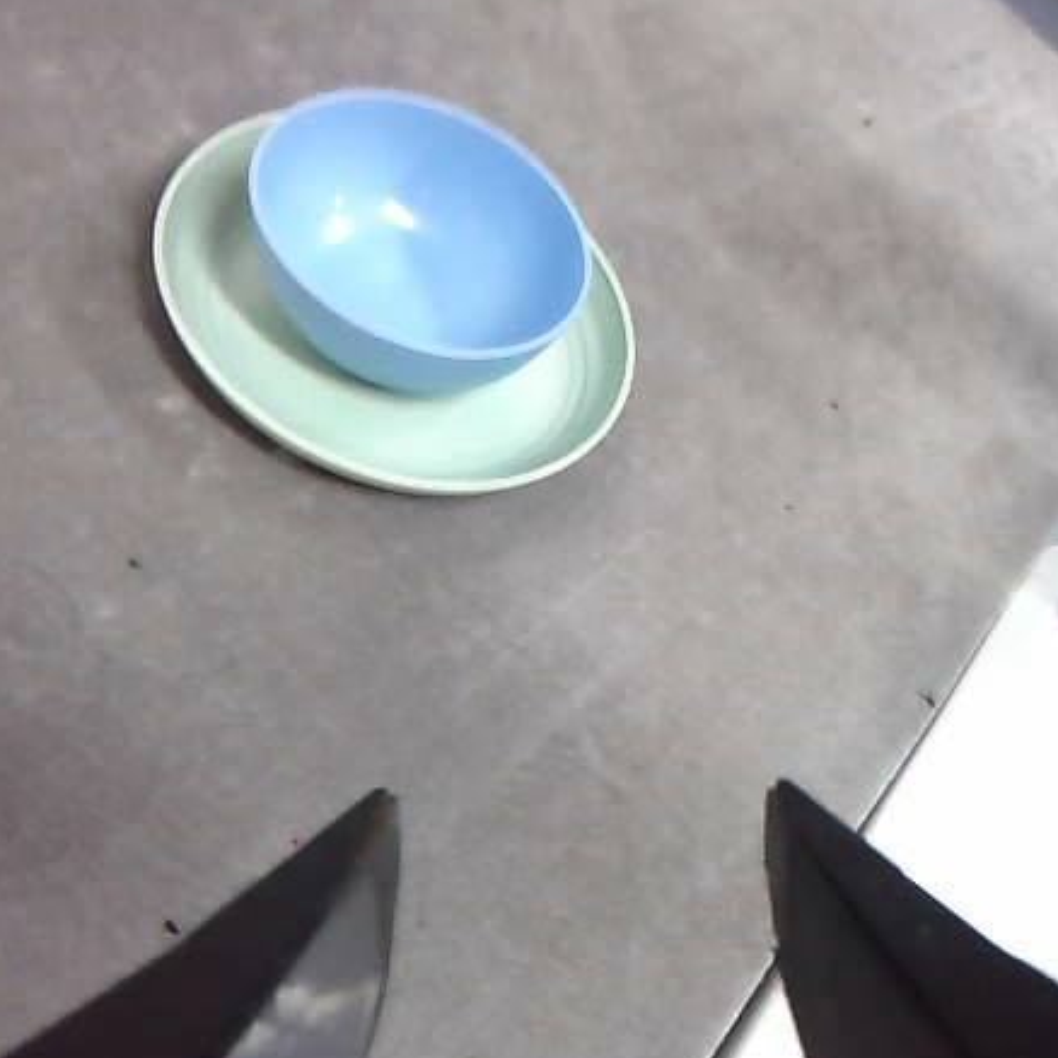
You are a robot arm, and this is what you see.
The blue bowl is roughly 0.133 m across.
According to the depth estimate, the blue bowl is 0.490 m from the camera.
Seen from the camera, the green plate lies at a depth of 0.465 m.
